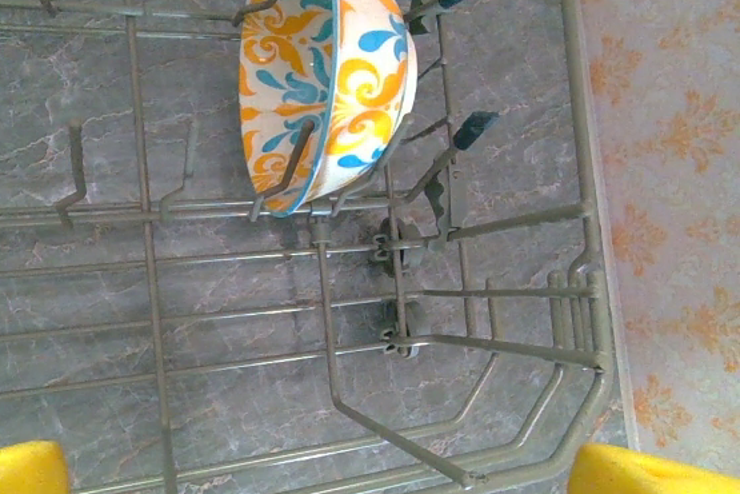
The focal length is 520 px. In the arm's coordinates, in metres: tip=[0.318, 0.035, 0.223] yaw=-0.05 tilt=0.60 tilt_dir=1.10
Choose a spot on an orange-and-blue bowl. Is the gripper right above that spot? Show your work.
Orange-and-blue bowl: at (334, 76)
Going straight down, the gripper lands at: (222, 365)
Gap right in the image ≈ 0.024 m
Gap up in the image ≈ 0.107 m
Image right, in the arm's axes = (cos(yaw), sin(yaw)) = (cos(-0.05), sin(-0.05)) = (0.999, -0.050)
Image up, in the arm's axes = (-sin(yaw), cos(yaw)) = (0.050, 0.999)
Move = gap right × image right + gap up × image up = 0.024 × (0.999, -0.050) + 0.107 × (0.050, 0.999) = (0.029, 0.106) m
New position = tip + move = (0.318, 0.035) + (0.029, 0.106) = (0.347, 0.141) m
Length of the move = √(0.029² + 0.106²) = 0.110 m
Lined up (within 0.02 m)? 0.110 ≥ 0.02, so no
